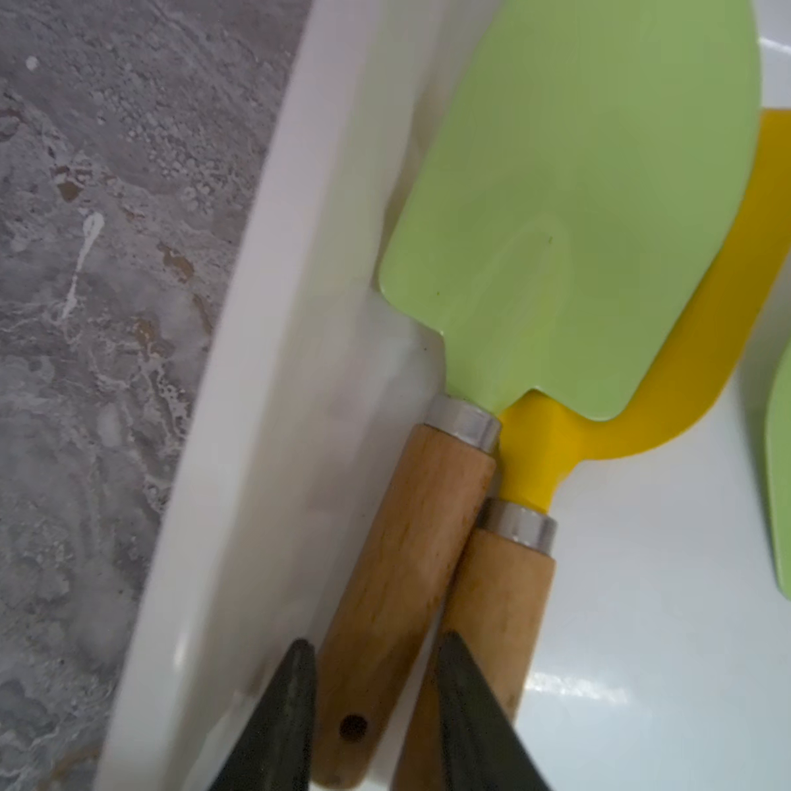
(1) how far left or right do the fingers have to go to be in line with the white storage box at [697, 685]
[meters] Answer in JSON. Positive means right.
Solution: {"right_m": 0.089}
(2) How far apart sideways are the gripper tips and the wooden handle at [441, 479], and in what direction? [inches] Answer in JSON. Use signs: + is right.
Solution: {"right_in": 0.6}
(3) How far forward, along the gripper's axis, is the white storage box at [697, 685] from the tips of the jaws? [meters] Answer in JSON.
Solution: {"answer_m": 0.014}
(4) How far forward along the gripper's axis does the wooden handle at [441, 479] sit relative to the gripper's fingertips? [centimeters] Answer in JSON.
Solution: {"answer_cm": 1.9}
